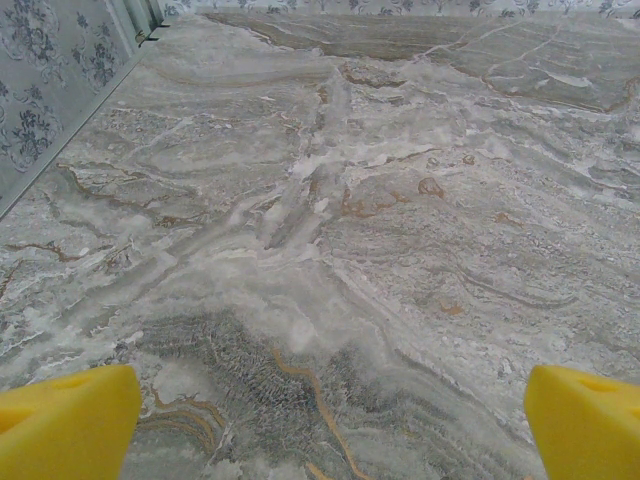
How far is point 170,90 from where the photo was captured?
29.5cm

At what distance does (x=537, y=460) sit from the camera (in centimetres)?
13.4

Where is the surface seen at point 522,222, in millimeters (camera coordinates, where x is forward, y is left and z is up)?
(199, -101, 9)

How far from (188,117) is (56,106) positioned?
0.520ft

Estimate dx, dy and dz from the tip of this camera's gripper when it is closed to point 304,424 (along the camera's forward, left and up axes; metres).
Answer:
(0.052, 0.009, -0.033)

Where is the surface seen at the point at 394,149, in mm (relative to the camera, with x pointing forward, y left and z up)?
(239, -42, 55)

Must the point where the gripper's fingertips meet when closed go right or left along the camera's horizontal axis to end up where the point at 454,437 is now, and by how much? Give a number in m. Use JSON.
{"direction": "right", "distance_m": 0.045}

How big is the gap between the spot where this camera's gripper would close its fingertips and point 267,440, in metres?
0.066

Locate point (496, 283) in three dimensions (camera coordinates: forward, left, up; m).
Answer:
(0.178, -0.078, -0.019)

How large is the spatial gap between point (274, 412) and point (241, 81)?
24.4cm

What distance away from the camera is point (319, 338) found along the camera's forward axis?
0.165m

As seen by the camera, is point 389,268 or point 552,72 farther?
point 552,72

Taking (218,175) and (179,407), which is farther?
(218,175)

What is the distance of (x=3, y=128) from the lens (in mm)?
295

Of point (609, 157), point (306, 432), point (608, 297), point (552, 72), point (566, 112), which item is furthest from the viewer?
point (552, 72)

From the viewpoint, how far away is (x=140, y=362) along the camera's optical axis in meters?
0.163

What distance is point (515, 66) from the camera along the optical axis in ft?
0.958

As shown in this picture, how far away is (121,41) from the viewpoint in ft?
1.340

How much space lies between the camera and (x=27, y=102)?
31.3 centimetres

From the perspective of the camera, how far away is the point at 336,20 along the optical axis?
0.358 m

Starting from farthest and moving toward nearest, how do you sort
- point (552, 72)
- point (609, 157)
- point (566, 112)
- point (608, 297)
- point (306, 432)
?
point (552, 72) > point (566, 112) > point (609, 157) > point (608, 297) > point (306, 432)

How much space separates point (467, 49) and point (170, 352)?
0.307 meters

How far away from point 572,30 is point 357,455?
36.9 centimetres

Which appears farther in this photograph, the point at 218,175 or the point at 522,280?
the point at 218,175

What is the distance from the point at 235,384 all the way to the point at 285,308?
0.125ft

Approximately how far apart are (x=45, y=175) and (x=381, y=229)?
21.0 centimetres

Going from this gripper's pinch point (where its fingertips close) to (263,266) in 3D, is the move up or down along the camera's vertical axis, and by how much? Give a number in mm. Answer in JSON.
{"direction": "up", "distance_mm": 23}
